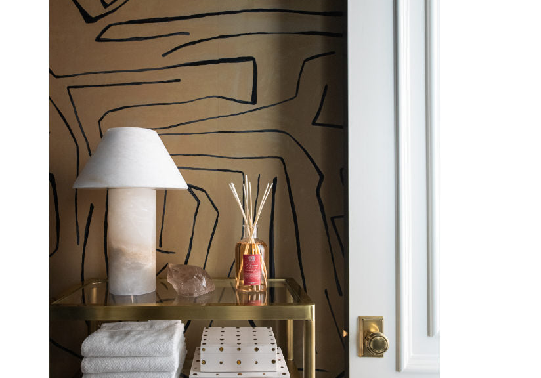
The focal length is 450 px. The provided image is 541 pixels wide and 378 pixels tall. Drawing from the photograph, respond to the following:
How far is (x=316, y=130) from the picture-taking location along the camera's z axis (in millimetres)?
1222

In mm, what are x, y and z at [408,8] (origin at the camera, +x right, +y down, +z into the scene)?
(329, -433, 1142)

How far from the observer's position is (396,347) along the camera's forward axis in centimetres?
111

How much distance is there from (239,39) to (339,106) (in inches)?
12.7

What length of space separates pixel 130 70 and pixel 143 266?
55cm

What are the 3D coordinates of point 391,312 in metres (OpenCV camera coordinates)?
(0.30, 0.30, 1.11)

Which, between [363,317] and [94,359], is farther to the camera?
[363,317]

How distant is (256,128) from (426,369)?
74 centimetres

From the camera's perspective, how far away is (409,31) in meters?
1.14

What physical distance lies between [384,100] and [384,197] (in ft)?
0.78

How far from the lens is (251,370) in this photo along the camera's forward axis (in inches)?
36.3

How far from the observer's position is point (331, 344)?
3.91ft

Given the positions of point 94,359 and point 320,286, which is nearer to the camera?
point 94,359

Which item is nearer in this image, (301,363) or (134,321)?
(134,321)

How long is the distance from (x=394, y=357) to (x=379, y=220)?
0.34 m

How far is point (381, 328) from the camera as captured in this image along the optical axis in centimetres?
111

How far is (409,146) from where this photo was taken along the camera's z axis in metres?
1.13

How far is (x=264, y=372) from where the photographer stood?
0.93m

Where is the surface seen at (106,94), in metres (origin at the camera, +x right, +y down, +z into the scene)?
(-0.44, -0.25, 1.19)

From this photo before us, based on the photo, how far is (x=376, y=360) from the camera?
110 cm

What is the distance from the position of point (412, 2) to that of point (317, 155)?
0.42 metres
